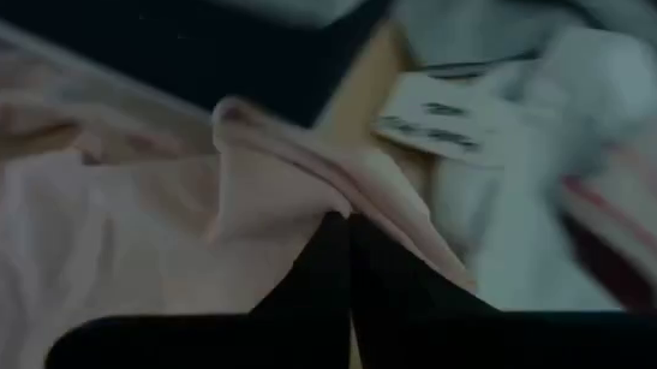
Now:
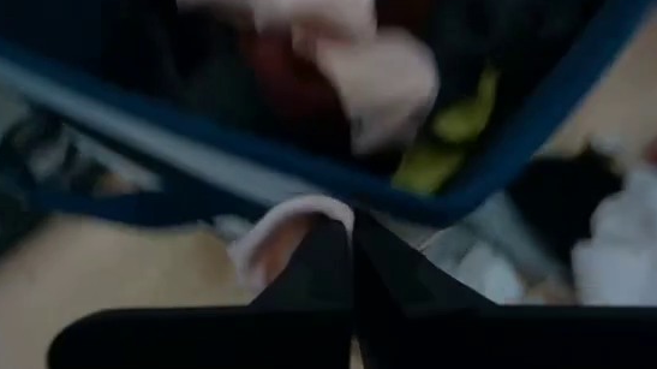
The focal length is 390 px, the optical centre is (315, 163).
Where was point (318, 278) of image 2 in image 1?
on the gripper
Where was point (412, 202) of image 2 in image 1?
moved
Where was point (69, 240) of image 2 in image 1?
out of view
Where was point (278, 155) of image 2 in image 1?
moved
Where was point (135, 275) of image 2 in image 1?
out of view
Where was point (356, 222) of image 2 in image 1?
on the gripper
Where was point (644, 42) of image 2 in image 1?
out of view
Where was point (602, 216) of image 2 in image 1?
out of view
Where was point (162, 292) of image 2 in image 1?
out of view
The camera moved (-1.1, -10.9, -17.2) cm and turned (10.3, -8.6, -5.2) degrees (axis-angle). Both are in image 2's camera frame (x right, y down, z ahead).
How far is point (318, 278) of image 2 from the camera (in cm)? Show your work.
Same point in image 1: it moves with the camera, so can't triangulate
Estimated depth: about 6.7 cm
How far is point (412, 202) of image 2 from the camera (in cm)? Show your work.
Same point in image 1: it moved, so can't triangulate
Estimated depth: about 10.2 cm
